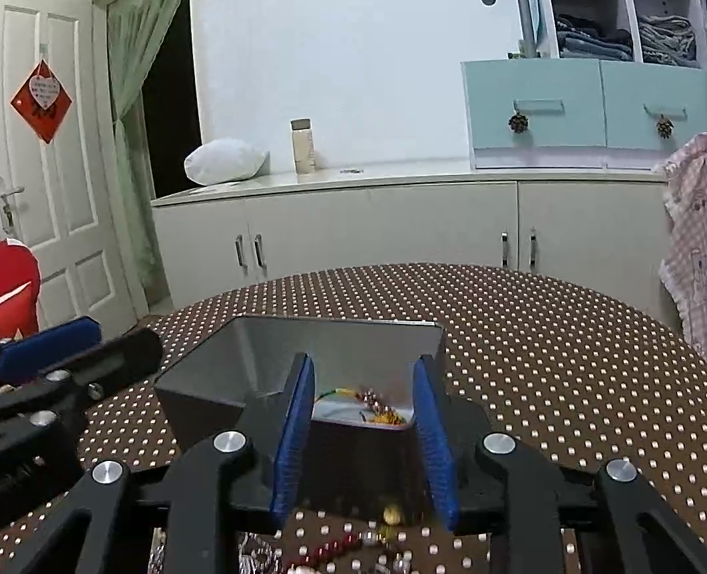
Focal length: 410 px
the spot at pixel <414, 68> z-depth ... 126.8 cm
the spot at pixel <395, 469> z-depth ... 16.1 cm
the spot at pixel <669, 315> z-depth ... 86.8 cm
the spot at pixel <263, 564> z-depth ... 15.7 cm
